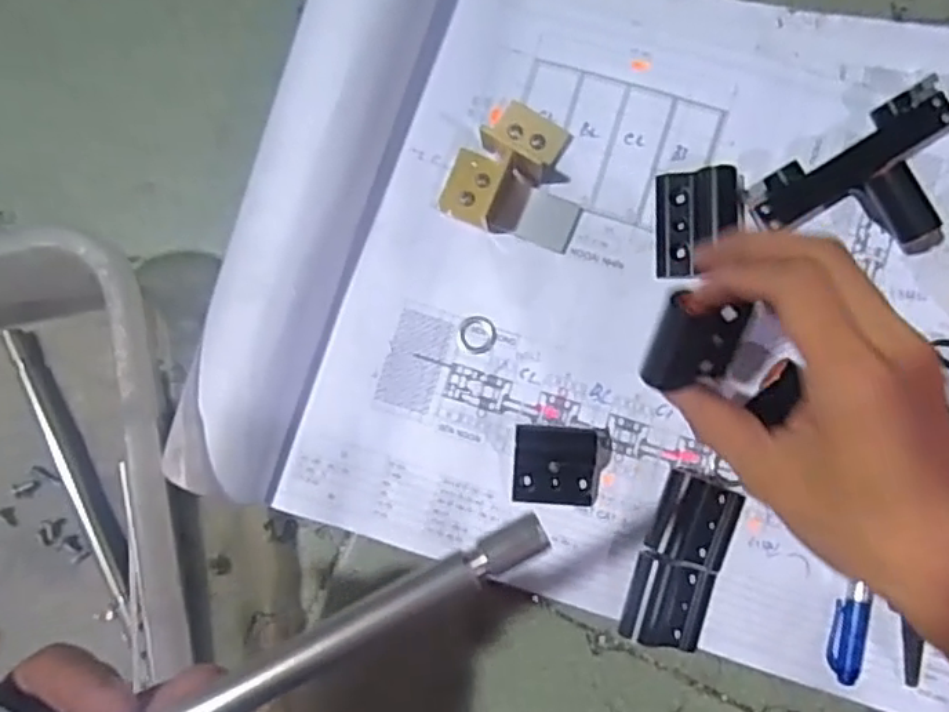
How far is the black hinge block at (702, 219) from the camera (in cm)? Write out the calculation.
Endpoints: (690, 170), (690, 277)
Real size ≈ 5.4 cm
Size in the image = 277 - 170 = 107 px
Focal length ≈ 790 px
Depth = focal length × real size / size in the image = 790 × 5.4 / 107 = 39.9 cm
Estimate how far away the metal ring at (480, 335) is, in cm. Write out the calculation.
Endpoints: (457, 335), (497, 335)
Real size ≈ 2.1 cm
Size in the image = 497 - 457 = 40 px
Depth = focal length × real size / size in the image = 790 × 2.1 / 40 = 41.5 cm
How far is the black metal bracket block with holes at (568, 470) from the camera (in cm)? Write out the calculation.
Endpoints: (513, 460), (610, 460)
Real size ≈ 4.8 cm
Size in the image = 610 - 513 = 97 px
Depth = focal length × real size / size in the image = 790 × 4.8 / 97 = 39.1 cm
